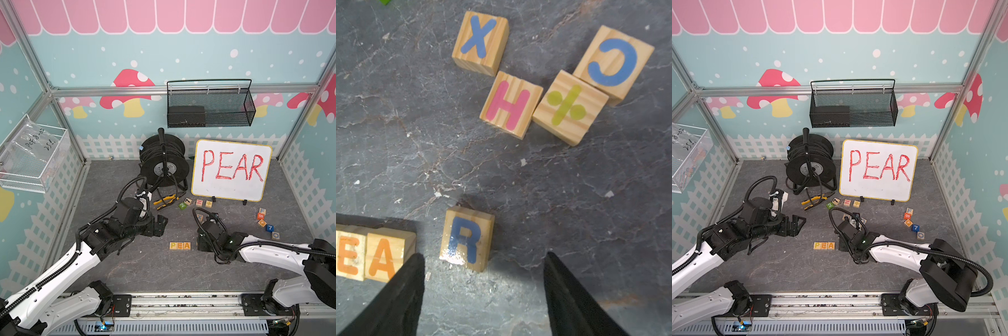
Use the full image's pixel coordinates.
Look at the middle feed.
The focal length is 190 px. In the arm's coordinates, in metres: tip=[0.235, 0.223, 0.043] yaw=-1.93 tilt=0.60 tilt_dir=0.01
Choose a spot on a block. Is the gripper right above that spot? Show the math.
Block: pixel (385, 257)
Where the gripper would land: (498, 245)
Error right in the picture ≈ -0.076 m
Error up in the picture ≈ -0.009 m
Picture right, in the arm's axes = (cos(yaw), sin(yaw)) = (cos(-1.93), sin(-1.93)) = (-0.352, -0.936)
Picture up, in the arm's axes = (-sin(yaw), cos(yaw)) = (0.936, -0.352)
Move = error right × picture right + error up × picture up = -0.076 × (-0.352, -0.936) + (-0.009) × (0.936, -0.352) = (0.018, 0.074) m
Target = tip + move = (0.235, 0.223) + (0.018, 0.074) = (0.253, 0.297) m
Length of the move = √(0.018² + 0.074²) = 0.076 m
Lined up (within 0.02 m)? 0.076 ≥ 0.02, so no
